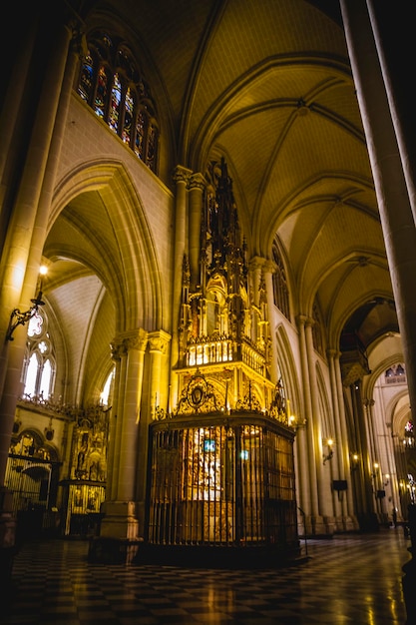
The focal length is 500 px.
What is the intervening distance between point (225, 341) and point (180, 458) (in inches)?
147

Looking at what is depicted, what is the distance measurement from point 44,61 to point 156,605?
10.5 m

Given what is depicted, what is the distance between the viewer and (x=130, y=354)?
14.3m

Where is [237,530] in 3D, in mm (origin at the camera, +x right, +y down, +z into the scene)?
(633, 4614, 10625)

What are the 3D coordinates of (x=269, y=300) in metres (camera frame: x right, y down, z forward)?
(2.64, -0.53, 21.39)

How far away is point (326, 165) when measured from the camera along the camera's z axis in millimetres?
22359

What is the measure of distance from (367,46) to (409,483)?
5601 cm

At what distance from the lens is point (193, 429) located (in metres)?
12.0

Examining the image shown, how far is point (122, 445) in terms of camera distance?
42.9 feet

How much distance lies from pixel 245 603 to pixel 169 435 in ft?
20.0

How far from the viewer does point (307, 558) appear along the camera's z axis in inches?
467

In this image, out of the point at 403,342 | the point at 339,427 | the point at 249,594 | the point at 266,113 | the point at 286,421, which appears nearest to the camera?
the point at 403,342

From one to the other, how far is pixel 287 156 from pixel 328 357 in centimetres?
1551

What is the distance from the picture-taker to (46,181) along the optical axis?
9914mm

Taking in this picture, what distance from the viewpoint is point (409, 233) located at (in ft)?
21.2

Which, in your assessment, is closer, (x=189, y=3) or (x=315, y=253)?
(x=189, y=3)

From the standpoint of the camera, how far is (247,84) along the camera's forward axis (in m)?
18.0

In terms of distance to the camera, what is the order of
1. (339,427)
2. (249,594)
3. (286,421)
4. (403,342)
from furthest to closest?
1. (339,427)
2. (286,421)
3. (249,594)
4. (403,342)

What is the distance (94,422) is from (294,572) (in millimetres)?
17441

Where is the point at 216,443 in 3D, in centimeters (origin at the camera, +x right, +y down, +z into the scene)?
(22, 317, 1212)

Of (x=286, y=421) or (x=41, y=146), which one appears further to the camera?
(x=286, y=421)

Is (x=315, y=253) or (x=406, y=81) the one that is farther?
(x=315, y=253)

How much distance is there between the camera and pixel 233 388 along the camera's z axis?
13688mm
